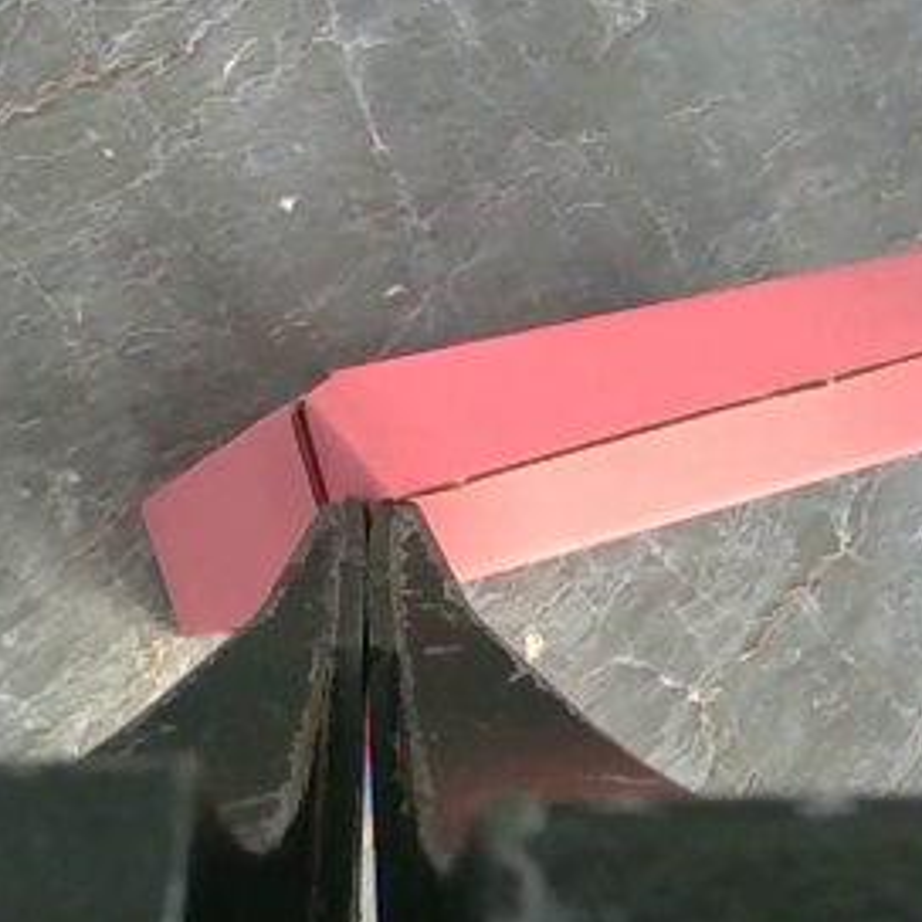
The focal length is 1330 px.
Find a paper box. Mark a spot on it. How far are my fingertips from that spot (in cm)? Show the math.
Where the fingertips would meet: pixel (365, 543), depth ≈ 14.9 cm
Paper box: pixel (574, 435), depth ≈ 15.5 cm
Ahead = object depth - fingertip depth = 15.5 - 14.9 = 0.6 cm
Right of the fingertips ≈ 2.4 cm
Down from the fingertips ≈ -1.2 cm
Distance = sqrt(ahead^2 + right^2 + down^2) = sqrt(0.6^2 + 2.4^2 + (-1.2)^2) = 2.7 cm
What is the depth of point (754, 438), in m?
0.171
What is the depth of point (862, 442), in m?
0.182
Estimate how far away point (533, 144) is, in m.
0.271
